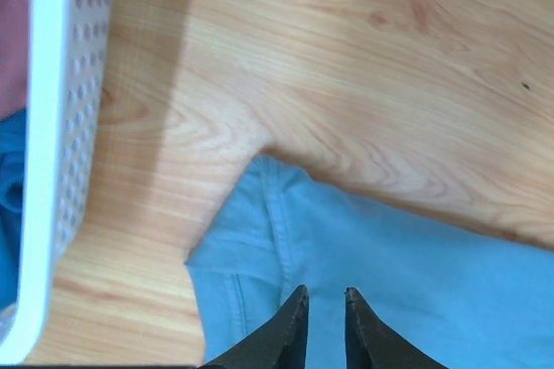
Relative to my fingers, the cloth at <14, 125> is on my left.
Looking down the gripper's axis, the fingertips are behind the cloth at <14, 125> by 6.4 cm.
